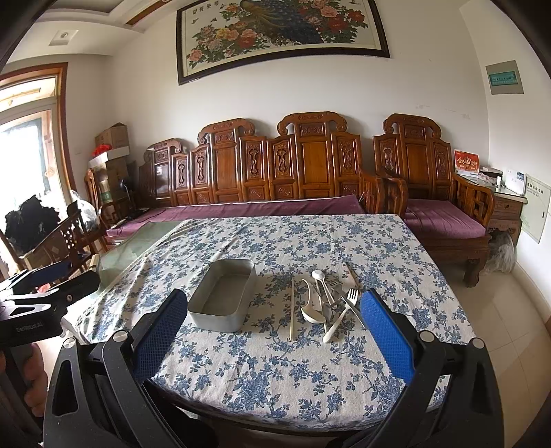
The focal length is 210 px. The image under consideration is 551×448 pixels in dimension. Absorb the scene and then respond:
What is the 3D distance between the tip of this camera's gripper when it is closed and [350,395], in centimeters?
28.5

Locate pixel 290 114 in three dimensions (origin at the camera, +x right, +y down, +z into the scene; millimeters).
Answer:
(123, -884, 1415)

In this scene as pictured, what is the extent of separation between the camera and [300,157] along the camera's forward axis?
4.898 ft

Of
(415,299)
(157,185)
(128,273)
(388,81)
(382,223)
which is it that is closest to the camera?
(415,299)

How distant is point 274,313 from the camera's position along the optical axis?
454mm

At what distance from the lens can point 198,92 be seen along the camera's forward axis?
4.882ft

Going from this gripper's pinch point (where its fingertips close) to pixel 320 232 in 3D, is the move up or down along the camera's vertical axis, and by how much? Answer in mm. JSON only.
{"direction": "up", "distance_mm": 37}

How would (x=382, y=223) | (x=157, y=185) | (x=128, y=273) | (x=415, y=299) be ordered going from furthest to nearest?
1. (x=157, y=185)
2. (x=382, y=223)
3. (x=128, y=273)
4. (x=415, y=299)

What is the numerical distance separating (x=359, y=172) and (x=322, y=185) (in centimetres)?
29.2

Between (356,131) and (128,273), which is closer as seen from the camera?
(128,273)

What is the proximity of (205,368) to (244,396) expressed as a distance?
99 mm

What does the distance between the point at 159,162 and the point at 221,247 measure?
5.155 ft

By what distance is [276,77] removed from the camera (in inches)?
52.53

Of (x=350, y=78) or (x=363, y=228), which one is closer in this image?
(x=363, y=228)

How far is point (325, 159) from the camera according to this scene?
1.454m

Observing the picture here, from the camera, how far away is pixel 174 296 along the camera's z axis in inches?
3.92

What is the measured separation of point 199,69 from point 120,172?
128.5cm

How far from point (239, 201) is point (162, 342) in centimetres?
164.6

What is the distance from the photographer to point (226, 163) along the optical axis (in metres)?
1.637

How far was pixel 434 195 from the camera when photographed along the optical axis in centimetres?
128.2

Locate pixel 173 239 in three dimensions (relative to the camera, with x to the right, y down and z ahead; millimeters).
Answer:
(-452, 32, 872)

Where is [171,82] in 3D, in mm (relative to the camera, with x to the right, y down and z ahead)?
(-976, -1429, 1465)

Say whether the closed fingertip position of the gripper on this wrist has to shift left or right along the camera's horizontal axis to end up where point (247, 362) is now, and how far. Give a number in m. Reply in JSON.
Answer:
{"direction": "left", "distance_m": 0.051}

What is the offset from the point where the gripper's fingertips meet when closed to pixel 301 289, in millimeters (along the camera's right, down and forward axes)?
(67, 107, 385)

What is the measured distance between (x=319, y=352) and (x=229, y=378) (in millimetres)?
171

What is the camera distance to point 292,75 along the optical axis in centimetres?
130.5

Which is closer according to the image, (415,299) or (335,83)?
(415,299)
